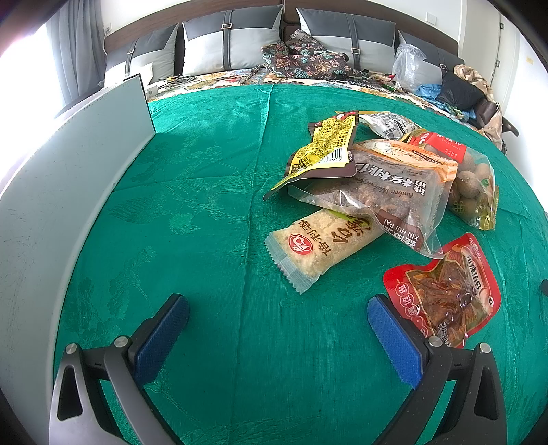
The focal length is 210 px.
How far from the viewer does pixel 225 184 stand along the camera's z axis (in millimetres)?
172

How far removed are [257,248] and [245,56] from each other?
1.123 meters

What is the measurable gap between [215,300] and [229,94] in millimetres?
382

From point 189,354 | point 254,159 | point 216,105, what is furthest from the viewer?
point 216,105

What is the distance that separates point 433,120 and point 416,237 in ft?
1.432

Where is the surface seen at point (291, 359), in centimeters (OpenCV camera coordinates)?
(0.7, 6.4, 9.5)

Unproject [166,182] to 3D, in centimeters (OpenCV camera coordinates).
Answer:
(-10.5, -5.0, 17.7)

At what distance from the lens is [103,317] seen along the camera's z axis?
0.331ft

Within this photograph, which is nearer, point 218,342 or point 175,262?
point 218,342

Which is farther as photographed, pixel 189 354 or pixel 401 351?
pixel 189 354

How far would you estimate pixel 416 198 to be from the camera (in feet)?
0.372

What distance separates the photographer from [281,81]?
2.126ft

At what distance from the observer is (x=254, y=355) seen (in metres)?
0.096

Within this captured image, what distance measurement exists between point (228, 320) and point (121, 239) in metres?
0.114

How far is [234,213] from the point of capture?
0.153 m

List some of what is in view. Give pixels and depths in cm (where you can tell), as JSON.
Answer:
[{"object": "pale cracker packet", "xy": [322, 245], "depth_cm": 12.0}, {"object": "green cloth", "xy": [206, 205], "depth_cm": 15.7}, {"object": "red snack pouch", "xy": [445, 288], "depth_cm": 10.4}, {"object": "clear walnut bag", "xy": [394, 192]}]

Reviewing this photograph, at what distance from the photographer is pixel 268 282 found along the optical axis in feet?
0.396

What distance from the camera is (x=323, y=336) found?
10.2cm
